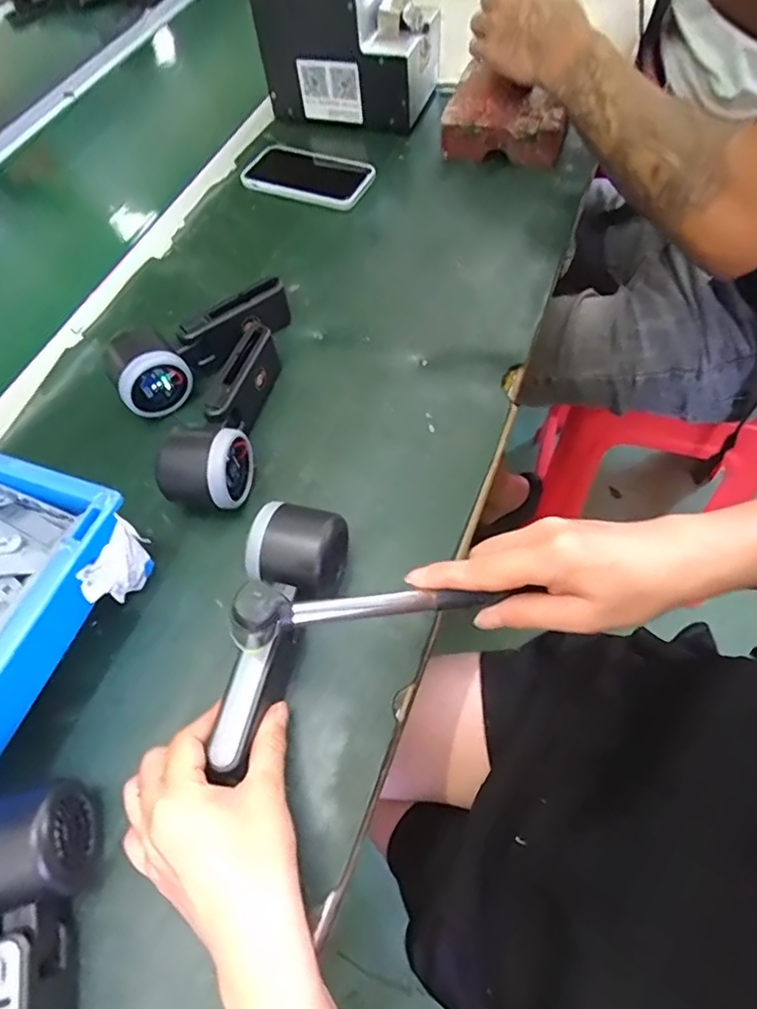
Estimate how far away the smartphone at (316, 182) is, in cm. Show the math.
Opposite edges: (247, 165), (367, 189)
Actual size across the view ≈ 13.8 cm
Size in pixels = √((367 − 247)² + (189 − 165)²) = 122 px
Focal length ≈ 560 px
Depth = focal length × actual size / size in pixels = 560 × 13.8 / 122 = 63.3 cm
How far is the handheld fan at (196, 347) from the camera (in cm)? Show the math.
Opposite edges: (115, 385), (291, 320)
Actual size across the view ≈ 16.3 cm
Size in pixels = √((291 − 115)² + (385 − 320)²) = 188 px
Depth = focal length × actual size / size in pixels = 560 × 16.3 / 188 = 48.6 cm
